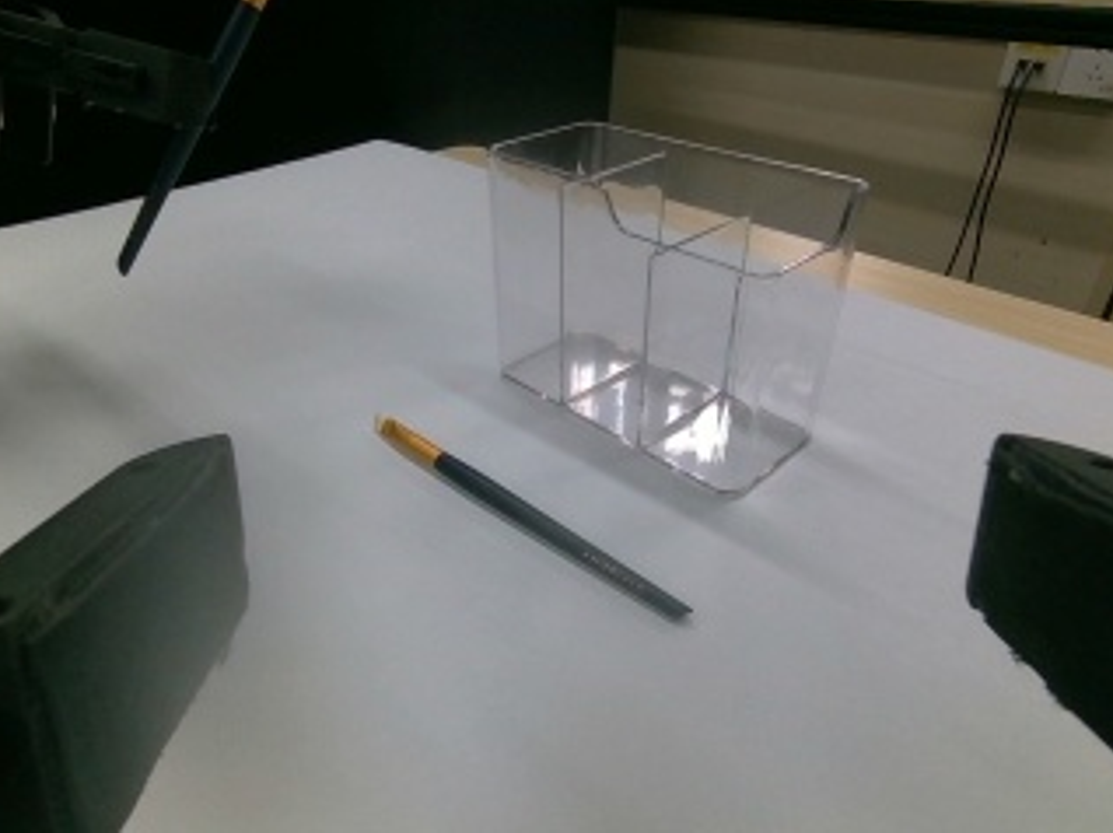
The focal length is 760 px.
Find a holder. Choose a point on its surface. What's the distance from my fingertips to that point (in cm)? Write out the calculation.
Where the fingertips would meet: pixel (594, 456), depth ≈ 11.2 cm
Holder: pixel (677, 292), depth ≈ 24.6 cm
Forward = object depth - fingertip depth = 24.6 - 11.2 = 13.4 cm
Right of the fingertips ≈ 3.7 cm
Down from the fingertips ≈ -4.5 cm
Total distance = √(forward² + right² + down²) = √(13.4² + 3.7² + (-4.5)²) = 14.6 cm
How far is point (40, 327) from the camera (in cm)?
39.0
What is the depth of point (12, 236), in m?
0.505
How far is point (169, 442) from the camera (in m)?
0.305
